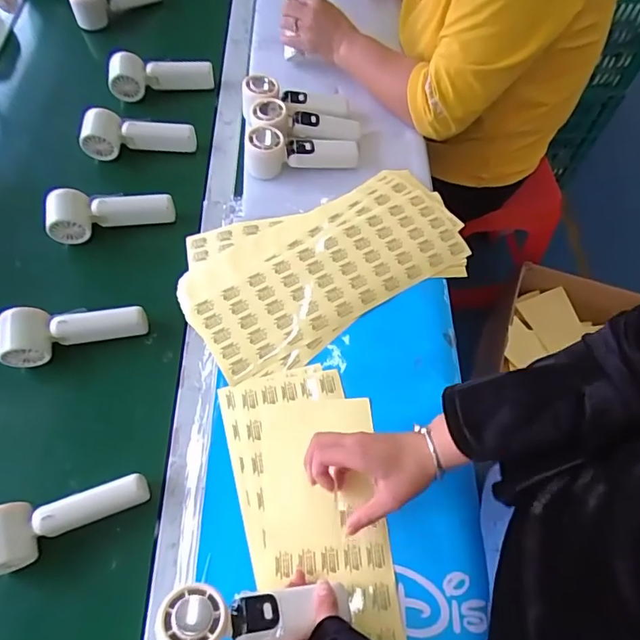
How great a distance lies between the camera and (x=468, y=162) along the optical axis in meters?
0.915

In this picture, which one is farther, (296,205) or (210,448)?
(296,205)

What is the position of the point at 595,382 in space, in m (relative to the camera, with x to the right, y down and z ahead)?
(0.206, 0.047, 0.367)

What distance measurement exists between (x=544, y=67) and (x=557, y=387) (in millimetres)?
590

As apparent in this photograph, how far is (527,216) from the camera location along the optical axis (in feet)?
3.669

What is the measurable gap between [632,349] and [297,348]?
349 millimetres

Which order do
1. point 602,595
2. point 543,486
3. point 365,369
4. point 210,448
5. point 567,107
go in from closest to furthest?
point 602,595
point 543,486
point 210,448
point 365,369
point 567,107

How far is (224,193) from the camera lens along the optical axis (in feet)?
2.379

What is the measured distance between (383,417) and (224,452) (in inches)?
7.28

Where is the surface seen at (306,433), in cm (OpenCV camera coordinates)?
(-1.5, 12.8, 55.1)

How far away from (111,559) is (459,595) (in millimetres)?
357

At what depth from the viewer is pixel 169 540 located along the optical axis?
50.7cm

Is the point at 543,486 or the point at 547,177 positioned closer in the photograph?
the point at 543,486

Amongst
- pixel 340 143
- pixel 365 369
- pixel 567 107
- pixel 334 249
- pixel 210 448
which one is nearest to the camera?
pixel 210 448

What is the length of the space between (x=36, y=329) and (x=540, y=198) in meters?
1.004

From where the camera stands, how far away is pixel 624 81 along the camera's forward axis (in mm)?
1392

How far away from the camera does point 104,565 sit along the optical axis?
0.510 metres

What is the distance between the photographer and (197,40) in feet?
3.373

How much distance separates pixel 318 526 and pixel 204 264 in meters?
0.361

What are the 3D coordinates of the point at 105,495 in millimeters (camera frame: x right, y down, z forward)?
(-218, 178, 497)

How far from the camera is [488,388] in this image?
0.431m

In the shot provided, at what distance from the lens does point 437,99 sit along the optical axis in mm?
728

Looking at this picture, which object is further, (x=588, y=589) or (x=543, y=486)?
(x=543, y=486)
